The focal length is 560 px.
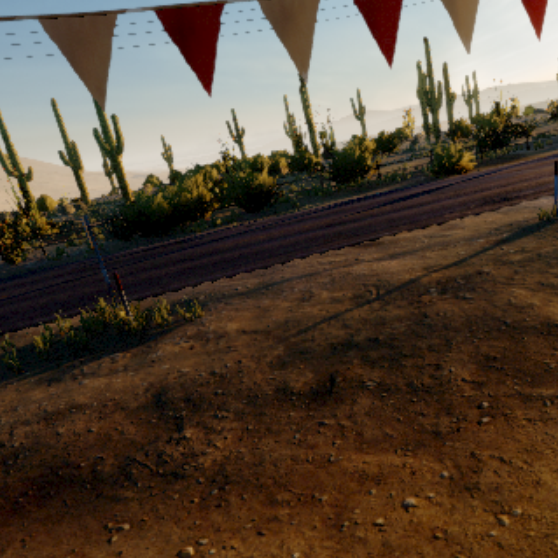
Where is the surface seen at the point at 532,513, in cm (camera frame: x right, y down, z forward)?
(168, 156, 333)

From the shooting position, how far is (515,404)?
15.4 ft

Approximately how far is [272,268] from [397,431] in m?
7.28

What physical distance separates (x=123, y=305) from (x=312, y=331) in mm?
3346

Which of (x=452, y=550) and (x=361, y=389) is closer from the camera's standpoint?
(x=452, y=550)

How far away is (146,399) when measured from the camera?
660cm

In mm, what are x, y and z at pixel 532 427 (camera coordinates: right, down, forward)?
(2116, 1237, 4275)

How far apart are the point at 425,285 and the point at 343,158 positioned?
17598 millimetres

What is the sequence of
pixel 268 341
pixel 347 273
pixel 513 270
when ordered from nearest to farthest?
pixel 268 341
pixel 513 270
pixel 347 273

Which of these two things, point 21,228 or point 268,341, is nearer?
point 268,341

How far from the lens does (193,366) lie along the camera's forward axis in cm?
726

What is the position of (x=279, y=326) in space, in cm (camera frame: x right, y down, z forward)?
(5, 70, 813)

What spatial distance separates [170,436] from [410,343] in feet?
9.26

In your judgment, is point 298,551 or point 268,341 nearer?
point 298,551

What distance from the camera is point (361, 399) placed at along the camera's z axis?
5.46 m

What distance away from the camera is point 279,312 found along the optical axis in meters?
8.77

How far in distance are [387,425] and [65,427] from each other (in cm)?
353

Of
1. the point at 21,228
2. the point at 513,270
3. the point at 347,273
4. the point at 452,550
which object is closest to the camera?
the point at 452,550

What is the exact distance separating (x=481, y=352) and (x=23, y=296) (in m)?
11.9

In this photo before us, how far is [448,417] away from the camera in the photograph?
4.78m

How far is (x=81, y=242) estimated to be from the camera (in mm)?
23573

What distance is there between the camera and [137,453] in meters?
5.39

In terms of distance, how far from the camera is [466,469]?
3.98 meters
